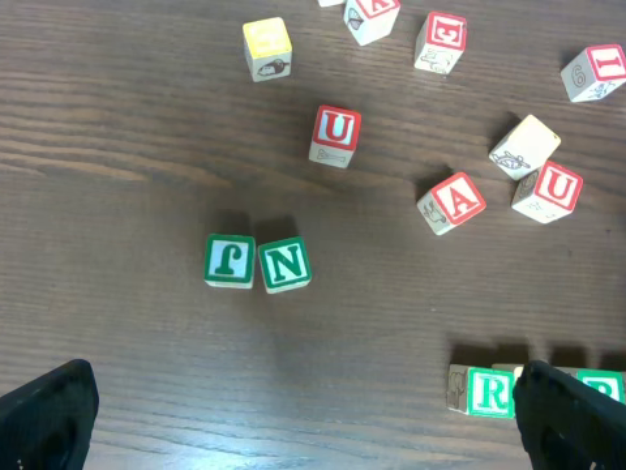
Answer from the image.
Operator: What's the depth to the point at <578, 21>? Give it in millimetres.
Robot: 373 mm
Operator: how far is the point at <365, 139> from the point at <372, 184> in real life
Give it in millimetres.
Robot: 37 mm
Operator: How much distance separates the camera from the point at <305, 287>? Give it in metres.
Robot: 0.296 m
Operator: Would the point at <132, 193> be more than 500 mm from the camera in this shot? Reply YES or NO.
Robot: NO
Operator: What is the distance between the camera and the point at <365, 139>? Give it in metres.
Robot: 0.326 m
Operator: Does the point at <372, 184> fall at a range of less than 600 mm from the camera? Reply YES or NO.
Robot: YES
